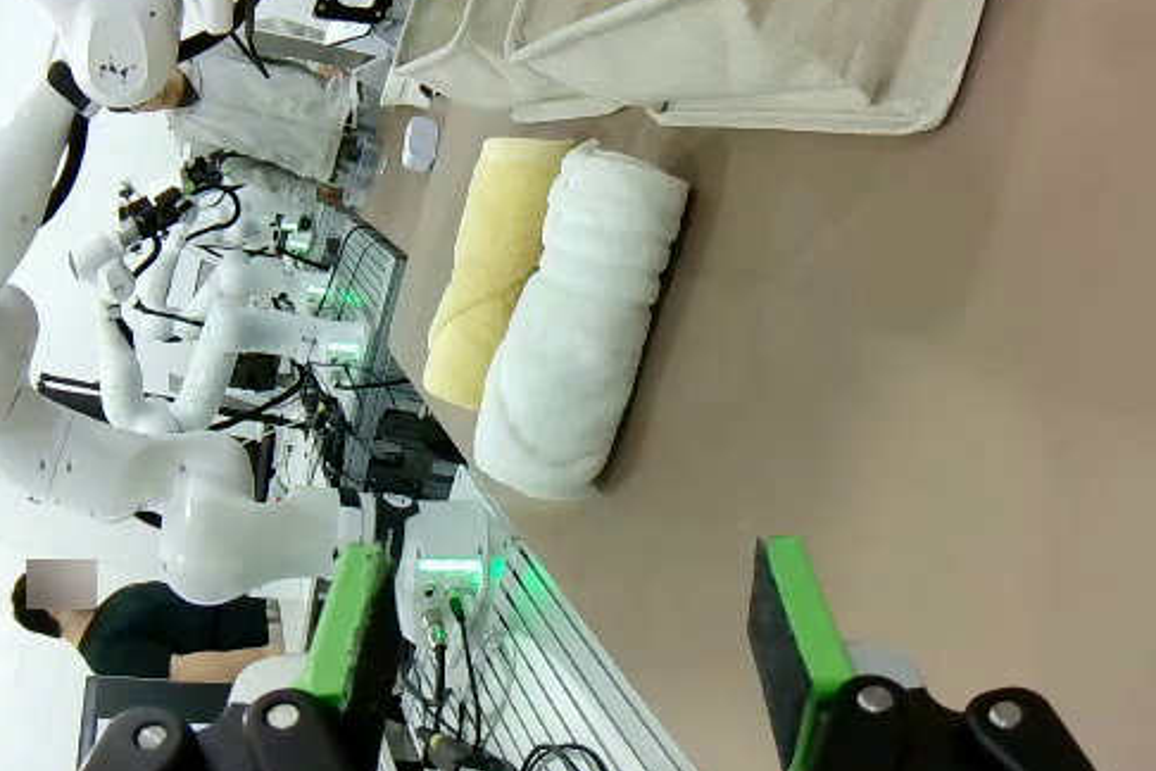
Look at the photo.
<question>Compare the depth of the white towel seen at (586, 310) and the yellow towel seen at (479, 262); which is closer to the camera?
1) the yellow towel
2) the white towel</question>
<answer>2</answer>
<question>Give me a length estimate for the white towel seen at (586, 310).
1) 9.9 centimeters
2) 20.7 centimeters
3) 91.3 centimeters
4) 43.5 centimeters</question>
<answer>2</answer>
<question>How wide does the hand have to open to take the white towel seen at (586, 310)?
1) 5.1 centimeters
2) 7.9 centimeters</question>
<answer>2</answer>
